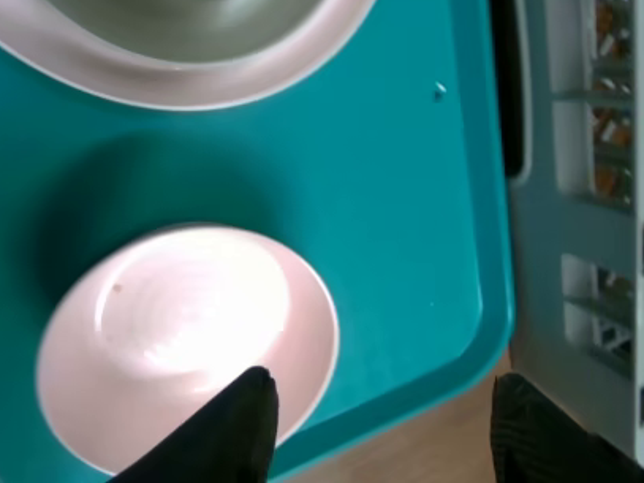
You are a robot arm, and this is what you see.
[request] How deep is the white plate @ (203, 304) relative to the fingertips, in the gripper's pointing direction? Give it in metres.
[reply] around 0.136 m
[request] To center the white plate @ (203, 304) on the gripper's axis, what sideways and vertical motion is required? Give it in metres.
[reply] 0.090 m left, then 0.080 m down
